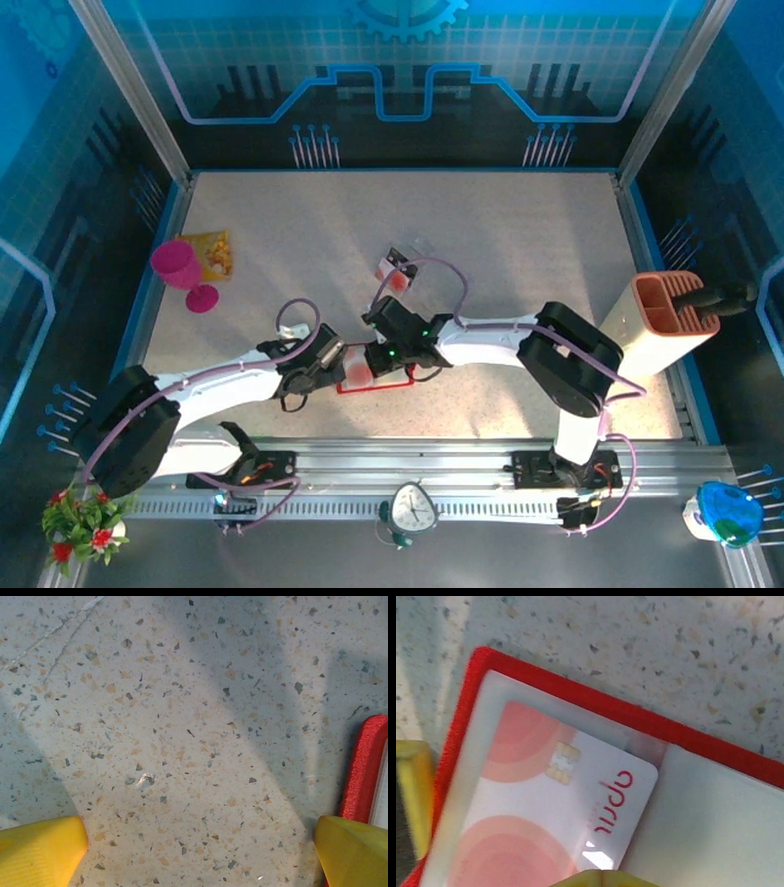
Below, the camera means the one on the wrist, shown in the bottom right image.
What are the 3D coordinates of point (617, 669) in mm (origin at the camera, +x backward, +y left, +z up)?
(-108, -8, 22)

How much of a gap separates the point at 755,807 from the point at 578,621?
0.075 metres

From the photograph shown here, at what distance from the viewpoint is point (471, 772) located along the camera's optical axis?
0.121 meters

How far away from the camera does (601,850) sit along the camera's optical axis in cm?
9.9

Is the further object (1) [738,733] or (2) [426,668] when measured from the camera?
(2) [426,668]

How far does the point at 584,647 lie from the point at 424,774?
0.066 meters

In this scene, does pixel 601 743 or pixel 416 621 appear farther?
pixel 416 621

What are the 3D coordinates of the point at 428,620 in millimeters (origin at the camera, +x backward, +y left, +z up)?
(-140, 62, 47)

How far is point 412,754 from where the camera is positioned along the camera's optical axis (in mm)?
106

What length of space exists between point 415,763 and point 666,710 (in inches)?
2.91

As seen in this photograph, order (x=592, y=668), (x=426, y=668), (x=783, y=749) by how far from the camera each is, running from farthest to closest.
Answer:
(x=426, y=668) → (x=592, y=668) → (x=783, y=749)

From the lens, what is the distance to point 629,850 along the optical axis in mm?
97

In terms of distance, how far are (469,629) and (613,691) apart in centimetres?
6.1

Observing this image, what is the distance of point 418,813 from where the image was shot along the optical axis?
10.6cm

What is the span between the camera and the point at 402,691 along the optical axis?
0.145 meters

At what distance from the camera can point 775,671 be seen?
0.296 feet

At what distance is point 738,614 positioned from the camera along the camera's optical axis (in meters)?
0.094

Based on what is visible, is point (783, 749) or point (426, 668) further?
point (426, 668)

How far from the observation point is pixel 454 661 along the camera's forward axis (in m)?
0.134

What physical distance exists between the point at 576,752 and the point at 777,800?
0.054m

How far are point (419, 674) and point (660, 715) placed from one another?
3.85 inches

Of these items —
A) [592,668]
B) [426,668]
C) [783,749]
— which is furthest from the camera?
[426,668]

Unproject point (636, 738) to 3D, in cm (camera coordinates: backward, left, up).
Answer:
(-9.7, -1.3, 0.1)
